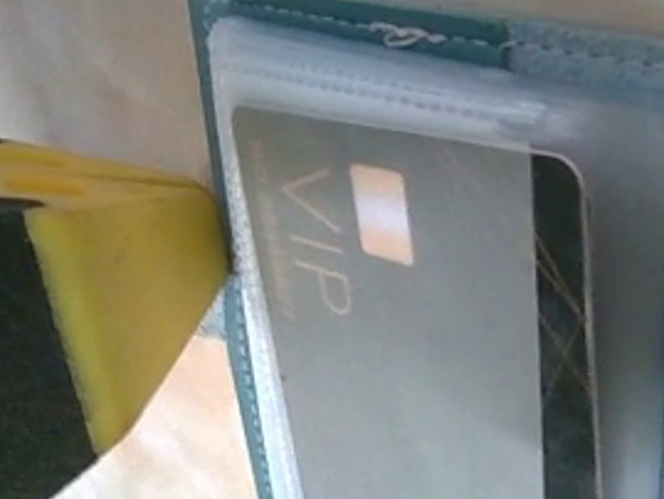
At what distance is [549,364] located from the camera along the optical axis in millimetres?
109

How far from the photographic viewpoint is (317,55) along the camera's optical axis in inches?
4.92

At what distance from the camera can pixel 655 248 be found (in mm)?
94

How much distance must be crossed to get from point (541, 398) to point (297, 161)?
0.152 ft

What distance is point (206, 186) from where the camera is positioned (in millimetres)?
162

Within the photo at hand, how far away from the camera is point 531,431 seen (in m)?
0.115

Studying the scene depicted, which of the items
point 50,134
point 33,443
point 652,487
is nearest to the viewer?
point 652,487

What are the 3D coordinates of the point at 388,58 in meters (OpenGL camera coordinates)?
(0.007, 0.023, -0.116)

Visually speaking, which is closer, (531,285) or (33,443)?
(531,285)

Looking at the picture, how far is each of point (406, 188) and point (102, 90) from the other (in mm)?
81

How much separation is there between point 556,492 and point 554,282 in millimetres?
28

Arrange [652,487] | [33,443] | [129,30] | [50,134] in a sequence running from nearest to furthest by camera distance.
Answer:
[652,487] → [33,443] → [129,30] → [50,134]

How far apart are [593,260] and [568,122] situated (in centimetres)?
1.5

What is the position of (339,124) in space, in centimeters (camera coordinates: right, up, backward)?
(0.1, 1.6, -12.4)

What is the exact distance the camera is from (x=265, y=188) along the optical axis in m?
0.142

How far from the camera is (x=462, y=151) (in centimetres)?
10.9

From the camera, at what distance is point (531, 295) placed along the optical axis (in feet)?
0.353

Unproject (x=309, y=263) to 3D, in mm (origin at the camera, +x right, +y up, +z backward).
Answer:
(-3, -2, -138)

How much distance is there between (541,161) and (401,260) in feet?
0.089

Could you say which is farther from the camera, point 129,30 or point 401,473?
point 129,30

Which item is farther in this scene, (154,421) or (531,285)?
(154,421)

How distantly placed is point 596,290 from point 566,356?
0.39 inches

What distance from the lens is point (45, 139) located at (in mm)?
203
